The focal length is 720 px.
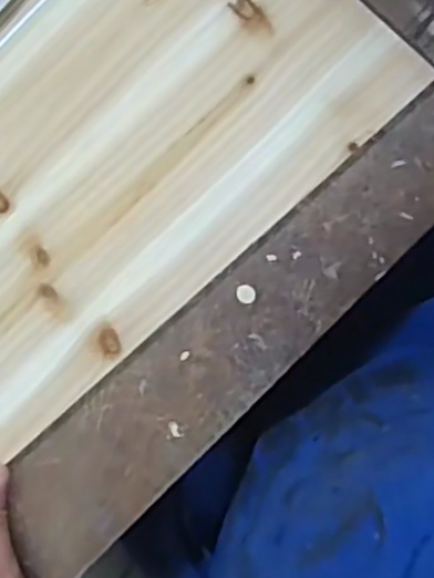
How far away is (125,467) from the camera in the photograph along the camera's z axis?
49.2cm

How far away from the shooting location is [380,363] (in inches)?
20.33

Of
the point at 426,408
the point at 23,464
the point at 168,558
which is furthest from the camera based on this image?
the point at 168,558

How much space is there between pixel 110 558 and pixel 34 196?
13.27 inches

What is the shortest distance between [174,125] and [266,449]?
22.3cm

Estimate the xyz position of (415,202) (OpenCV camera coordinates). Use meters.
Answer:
(0.127, -0.058, 0.471)

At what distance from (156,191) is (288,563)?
227 millimetres

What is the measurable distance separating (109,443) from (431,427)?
0.662 ft

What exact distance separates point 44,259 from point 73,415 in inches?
4.11

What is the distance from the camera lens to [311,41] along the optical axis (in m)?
0.456

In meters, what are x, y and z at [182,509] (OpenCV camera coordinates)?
(-0.029, 0.166, 0.594)

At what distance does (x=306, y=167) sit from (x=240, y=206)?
4.9 cm

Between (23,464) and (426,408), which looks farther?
(23,464)

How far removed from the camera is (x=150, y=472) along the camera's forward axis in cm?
49.2

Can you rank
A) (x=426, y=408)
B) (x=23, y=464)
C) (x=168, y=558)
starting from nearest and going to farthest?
(x=426, y=408)
(x=23, y=464)
(x=168, y=558)

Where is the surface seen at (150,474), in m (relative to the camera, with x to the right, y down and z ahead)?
(-0.045, 0.117, 0.492)

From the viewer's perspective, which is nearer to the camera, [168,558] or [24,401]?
[24,401]

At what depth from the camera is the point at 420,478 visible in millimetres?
377

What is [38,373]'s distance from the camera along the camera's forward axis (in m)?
0.478

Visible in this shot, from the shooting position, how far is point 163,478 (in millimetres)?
492

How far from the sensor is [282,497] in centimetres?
45.6

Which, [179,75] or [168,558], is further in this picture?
[168,558]

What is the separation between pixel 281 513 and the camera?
0.448 meters
